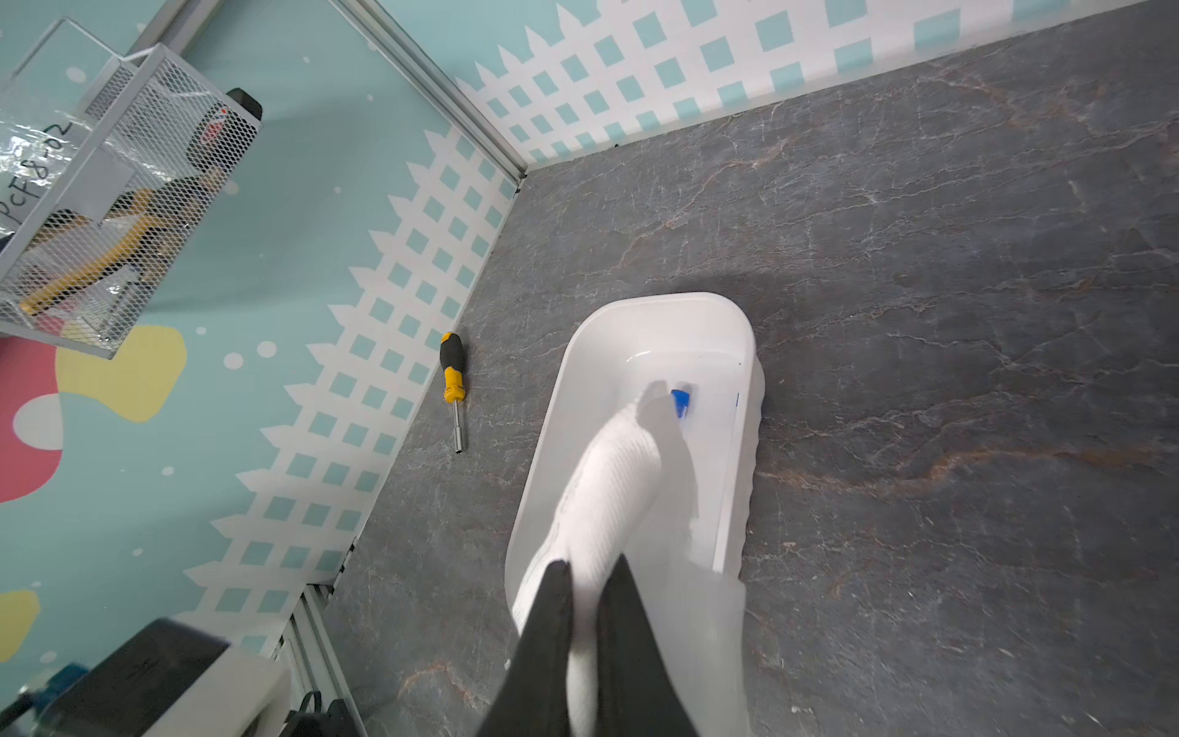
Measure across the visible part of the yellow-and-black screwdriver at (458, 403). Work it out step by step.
Actual span ≈ 16.7 cm
Edges: (450, 332), (463, 448)
Span in the image = √((463 - 450)² + (448 - 332)²) = 117 px
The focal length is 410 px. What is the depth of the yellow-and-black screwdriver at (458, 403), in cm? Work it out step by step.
Depth = focal length × actual span / span in the image = 410 × 16.7 / 117 = 58.5 cm
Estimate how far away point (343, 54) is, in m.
0.582
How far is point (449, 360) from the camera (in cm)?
58.2
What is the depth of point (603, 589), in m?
0.082
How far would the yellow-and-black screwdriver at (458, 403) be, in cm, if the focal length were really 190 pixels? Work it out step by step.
Depth = focal length × actual span / span in the image = 190 × 16.7 / 117 = 27.1 cm
